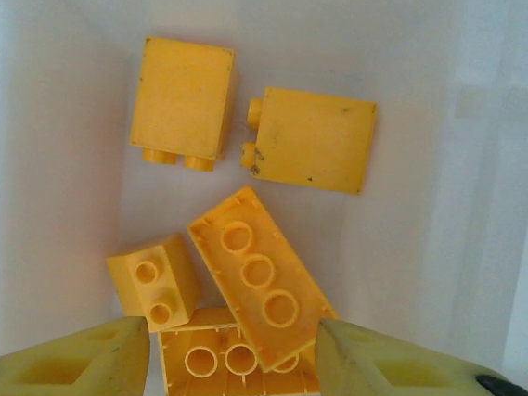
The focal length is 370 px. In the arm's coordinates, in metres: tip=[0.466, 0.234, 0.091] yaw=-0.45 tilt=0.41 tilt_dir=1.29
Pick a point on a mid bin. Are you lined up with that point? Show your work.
Mid bin: at (37, 167)
Where the gripper would land: (242, 288)
Error right in the picture: about -0.058 m
Error up in the picture: about 0.043 m
Picture right, in the arm's axes = (cos(yaw), sin(yaw)) = (cos(-0.45), sin(-0.45)) = (0.900, -0.435)
Picture up, in the arm's axes = (-sin(yaw), cos(yaw)) = (0.435, 0.900)
Move = error right * picture right + error up * picture up = -0.058 * (0.900, -0.435) + 0.043 * (0.435, 0.900) = (-0.033, 0.064) m
Target = tip + move = (0.466, 0.234) + (-0.033, 0.064) = (0.433, 0.298) m
Length of the move = sqrt((-0.033)^2 + 0.064^2) = 0.072 m
Lined up (within 0.02 m)? 0.072 >= 0.02, so no
